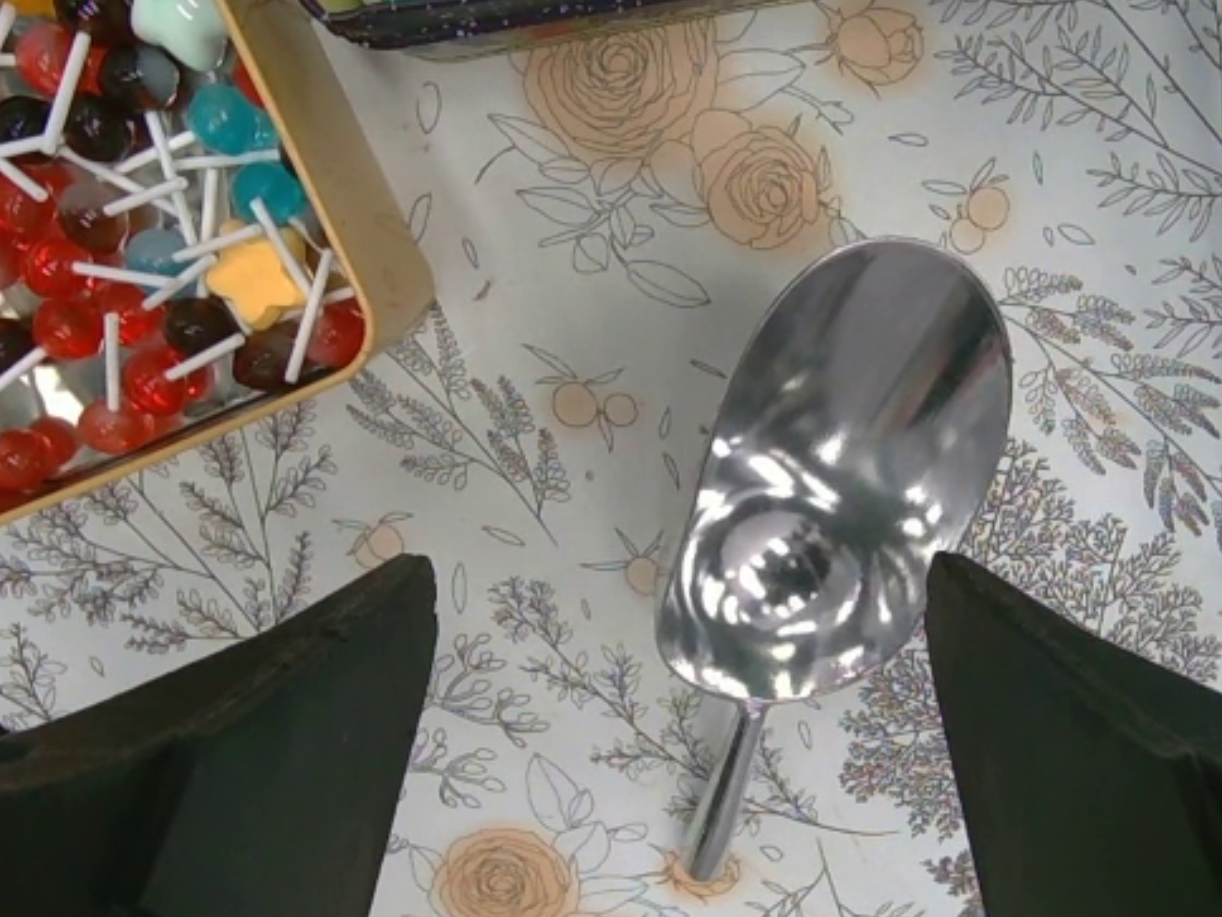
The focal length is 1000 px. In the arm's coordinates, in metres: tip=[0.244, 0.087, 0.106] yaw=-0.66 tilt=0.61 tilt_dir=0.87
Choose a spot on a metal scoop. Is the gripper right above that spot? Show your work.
Metal scoop: pixel (859, 428)
Spot straight below the gripper: (674, 427)
Offset right in the image: about 0.034 m
Offset up in the image: about 0.014 m
Image right, in the arm's axes = (cos(yaw), sin(yaw)) = (cos(-0.66), sin(-0.66)) = (0.790, -0.613)
Image up, in the arm's axes = (-sin(yaw), cos(yaw)) = (0.613, 0.790)
Move = offset right * image right + offset up * image up = 0.034 * (0.790, -0.613) + 0.014 * (0.613, 0.790) = (0.035, -0.010) m
New position = tip + move = (0.244, 0.087) + (0.035, -0.010) = (0.279, 0.077) m
Distance to move = sqrt(0.035^2 + (-0.010)^2) = 0.036 m
Lined up (within 0.02 m)? 0.036 >= 0.02, so no
